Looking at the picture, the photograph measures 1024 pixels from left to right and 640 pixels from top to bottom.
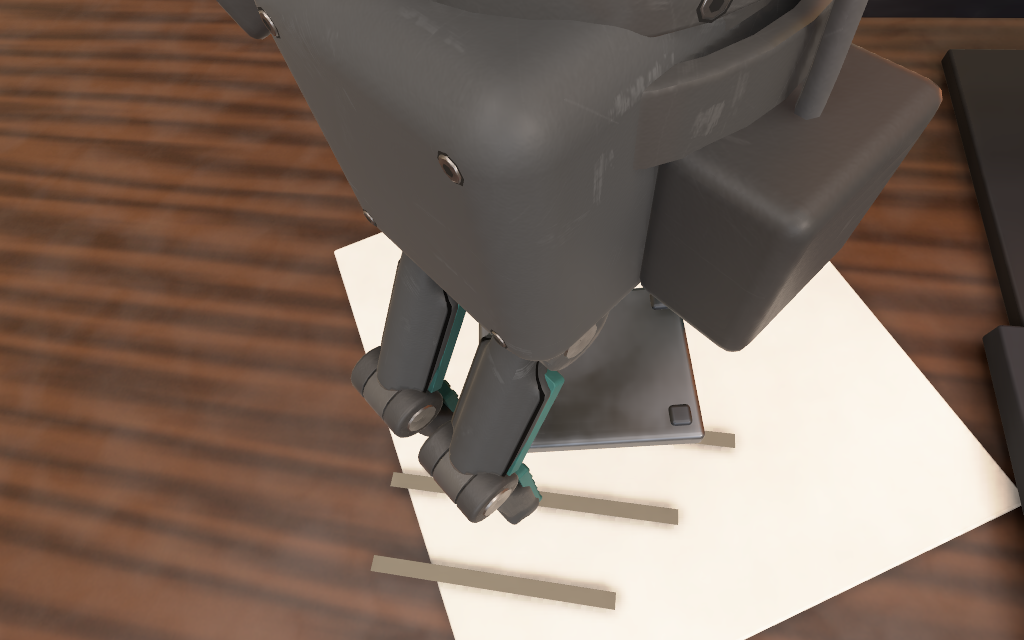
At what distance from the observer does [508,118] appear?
55 millimetres

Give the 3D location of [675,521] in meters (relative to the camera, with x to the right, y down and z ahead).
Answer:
(0.087, 0.107, 0.307)

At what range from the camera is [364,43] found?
63mm

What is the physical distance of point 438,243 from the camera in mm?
87

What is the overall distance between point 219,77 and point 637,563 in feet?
1.73

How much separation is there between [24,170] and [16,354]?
187 millimetres

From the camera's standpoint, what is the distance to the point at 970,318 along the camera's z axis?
35.0 centimetres

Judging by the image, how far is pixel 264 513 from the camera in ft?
1.11

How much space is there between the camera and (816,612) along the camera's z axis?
28.9 centimetres

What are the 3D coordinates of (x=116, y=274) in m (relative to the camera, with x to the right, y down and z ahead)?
(-0.296, -0.034, 0.433)

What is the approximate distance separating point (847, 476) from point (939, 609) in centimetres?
7.0

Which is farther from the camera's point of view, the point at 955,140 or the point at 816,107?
the point at 955,140

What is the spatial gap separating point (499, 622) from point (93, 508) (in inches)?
10.11

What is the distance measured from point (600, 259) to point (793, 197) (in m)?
0.03

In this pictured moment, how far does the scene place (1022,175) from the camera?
37.8 centimetres

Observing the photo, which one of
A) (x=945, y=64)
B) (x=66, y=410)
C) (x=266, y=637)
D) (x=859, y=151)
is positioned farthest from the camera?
(x=945, y=64)

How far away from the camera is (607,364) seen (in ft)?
0.66

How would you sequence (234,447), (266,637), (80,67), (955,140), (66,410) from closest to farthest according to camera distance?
(266,637) → (234,447) → (66,410) → (955,140) → (80,67)

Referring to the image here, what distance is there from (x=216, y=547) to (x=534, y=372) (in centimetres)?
30.3

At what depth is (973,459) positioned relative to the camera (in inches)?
12.21

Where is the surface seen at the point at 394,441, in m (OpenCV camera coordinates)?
(-0.071, 0.073, 0.348)

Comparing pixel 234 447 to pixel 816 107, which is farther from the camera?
pixel 234 447

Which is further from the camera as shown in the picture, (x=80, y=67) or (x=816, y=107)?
(x=80, y=67)
